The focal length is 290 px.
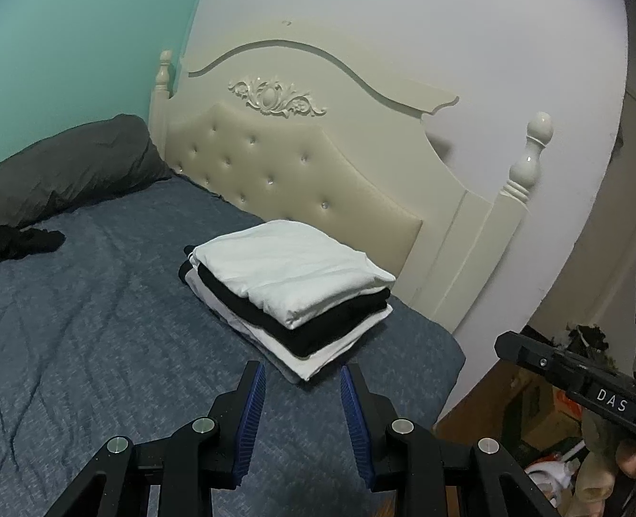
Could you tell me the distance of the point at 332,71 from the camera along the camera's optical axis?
0.655 meters

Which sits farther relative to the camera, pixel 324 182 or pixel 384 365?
pixel 324 182

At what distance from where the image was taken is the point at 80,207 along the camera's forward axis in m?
0.771

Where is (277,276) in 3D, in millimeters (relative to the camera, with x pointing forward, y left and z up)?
(460, 64, -27)

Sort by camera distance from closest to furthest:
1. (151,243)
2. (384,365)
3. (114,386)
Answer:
(114,386), (384,365), (151,243)

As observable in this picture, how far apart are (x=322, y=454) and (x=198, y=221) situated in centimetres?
74.8

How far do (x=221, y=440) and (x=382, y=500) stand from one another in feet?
1.453

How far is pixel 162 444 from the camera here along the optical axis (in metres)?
0.059

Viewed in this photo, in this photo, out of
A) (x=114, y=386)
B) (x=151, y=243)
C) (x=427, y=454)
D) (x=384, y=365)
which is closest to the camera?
(x=427, y=454)

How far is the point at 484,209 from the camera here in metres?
0.576

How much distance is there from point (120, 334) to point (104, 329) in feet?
0.132

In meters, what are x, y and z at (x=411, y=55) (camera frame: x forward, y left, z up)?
(0.609, -0.249, 0.537)

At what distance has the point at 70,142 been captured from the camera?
708mm

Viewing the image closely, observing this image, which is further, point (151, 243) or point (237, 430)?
point (151, 243)

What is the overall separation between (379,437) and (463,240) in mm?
647

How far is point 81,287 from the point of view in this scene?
20.40 inches

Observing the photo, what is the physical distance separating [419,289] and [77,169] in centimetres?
113.7

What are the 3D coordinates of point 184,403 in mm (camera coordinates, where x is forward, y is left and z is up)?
(395, 213, -229)

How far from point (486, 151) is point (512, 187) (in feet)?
0.443

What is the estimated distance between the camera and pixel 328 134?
2.385 ft

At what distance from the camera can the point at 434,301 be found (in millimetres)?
703

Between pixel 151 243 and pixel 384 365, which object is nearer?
pixel 384 365

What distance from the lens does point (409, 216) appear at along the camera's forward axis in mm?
676
